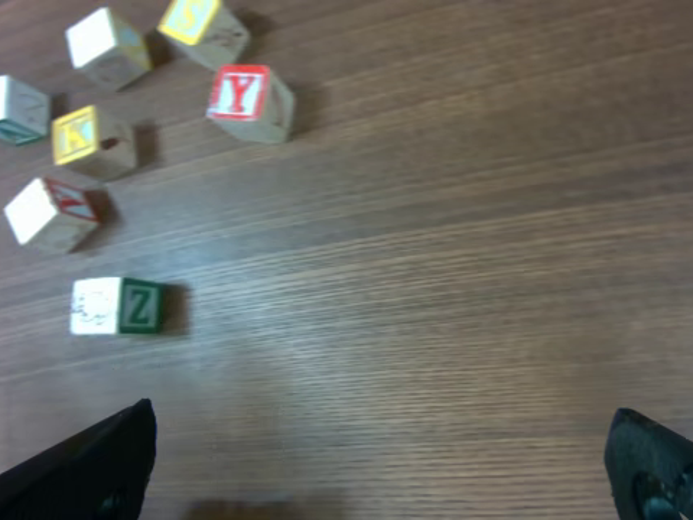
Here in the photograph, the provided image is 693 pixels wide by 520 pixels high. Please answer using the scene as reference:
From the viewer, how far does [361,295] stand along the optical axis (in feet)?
0.772

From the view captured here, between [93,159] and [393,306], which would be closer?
[393,306]

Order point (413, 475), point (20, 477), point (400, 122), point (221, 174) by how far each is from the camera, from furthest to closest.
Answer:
1. point (221, 174)
2. point (400, 122)
3. point (413, 475)
4. point (20, 477)

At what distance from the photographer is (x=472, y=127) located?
9.05 inches

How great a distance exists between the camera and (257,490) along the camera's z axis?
9.37 inches

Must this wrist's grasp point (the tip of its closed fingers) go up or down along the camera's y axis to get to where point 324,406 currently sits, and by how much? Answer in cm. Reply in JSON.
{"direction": "down", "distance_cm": 3.8}

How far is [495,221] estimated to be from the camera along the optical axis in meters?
0.219

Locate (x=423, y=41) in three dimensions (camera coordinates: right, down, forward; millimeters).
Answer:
(42, -117, 246)

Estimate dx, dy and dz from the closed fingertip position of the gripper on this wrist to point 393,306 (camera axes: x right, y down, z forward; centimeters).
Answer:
(1.6, -1.2, 13.4)

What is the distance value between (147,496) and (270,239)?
15.3 cm

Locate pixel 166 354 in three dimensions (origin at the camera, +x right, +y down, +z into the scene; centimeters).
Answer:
(-10.0, 5.3, 26.9)

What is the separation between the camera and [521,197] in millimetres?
216

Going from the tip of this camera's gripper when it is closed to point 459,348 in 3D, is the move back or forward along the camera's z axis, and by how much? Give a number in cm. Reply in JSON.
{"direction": "forward", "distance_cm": 12.0}

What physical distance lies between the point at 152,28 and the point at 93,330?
19.8cm

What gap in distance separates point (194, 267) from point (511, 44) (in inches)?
8.19

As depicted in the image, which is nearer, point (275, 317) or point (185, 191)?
point (275, 317)

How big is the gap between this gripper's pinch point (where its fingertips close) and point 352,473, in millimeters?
144

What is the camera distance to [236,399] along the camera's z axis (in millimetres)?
250

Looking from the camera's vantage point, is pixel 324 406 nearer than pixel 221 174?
Yes

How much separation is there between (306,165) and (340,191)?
2.6cm

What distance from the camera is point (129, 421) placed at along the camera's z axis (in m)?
0.089

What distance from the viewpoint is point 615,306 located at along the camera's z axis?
7.68 inches

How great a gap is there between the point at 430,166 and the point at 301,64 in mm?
101

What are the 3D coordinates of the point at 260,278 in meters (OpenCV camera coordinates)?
(-0.046, 0.010, 0.256)

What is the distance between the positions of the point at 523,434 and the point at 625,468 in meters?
0.124

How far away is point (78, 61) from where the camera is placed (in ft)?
0.943

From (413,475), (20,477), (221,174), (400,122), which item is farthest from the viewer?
(221,174)
